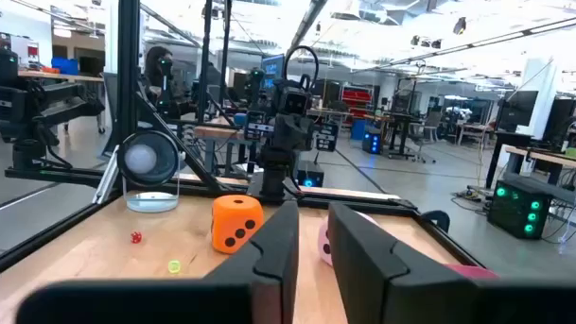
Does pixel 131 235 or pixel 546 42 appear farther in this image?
pixel 546 42

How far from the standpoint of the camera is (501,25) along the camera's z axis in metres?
4.877

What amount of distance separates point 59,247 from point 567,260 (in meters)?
3.454

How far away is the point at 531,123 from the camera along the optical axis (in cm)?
329.3

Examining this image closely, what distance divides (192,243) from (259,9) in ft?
17.170

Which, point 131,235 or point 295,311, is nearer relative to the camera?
point 295,311

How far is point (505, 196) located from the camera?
3.064 meters

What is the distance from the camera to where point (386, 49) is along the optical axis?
5.444m

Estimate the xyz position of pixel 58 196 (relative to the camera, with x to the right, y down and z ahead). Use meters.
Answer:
(-1.980, 0.302, 2.622)

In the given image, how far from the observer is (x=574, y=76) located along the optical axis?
165.59 inches

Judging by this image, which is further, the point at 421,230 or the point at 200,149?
the point at 200,149

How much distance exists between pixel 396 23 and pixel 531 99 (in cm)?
275.7

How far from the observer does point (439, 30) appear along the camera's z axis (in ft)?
17.322

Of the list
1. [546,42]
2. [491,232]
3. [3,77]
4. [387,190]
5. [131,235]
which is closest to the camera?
[131,235]

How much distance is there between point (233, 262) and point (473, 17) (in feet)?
19.763

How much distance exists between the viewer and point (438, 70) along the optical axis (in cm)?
543.5

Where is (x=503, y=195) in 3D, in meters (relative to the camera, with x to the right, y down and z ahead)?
(2.191, 0.337, 3.088)

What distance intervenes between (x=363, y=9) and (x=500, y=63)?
8.139 ft

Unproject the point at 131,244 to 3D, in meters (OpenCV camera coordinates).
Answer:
(-0.256, 0.135, 0.500)

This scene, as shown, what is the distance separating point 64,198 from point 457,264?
9.865ft

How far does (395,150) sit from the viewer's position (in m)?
5.861

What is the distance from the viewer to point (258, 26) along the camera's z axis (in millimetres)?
5120

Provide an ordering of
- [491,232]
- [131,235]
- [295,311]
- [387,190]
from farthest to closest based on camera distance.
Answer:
[387,190] → [491,232] → [131,235] → [295,311]
